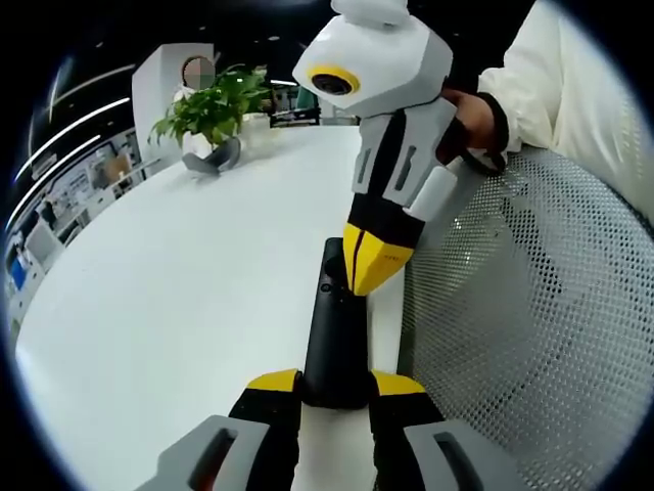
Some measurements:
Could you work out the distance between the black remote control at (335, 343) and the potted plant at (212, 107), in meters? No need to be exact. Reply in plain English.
Around 0.64 metres, point to point.
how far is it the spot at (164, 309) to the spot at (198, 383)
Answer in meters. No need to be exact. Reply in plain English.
I'd say 0.09 metres.
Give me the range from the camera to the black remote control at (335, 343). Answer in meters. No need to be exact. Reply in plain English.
Around 0.13 metres.
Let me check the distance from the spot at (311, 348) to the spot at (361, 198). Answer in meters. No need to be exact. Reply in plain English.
Looks like 0.10 metres.
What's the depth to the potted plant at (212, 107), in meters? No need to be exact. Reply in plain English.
0.40 metres or so.
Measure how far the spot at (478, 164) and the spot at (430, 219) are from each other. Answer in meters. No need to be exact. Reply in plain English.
Just about 0.13 metres.
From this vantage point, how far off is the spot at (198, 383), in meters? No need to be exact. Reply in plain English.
I'd say 0.11 metres.
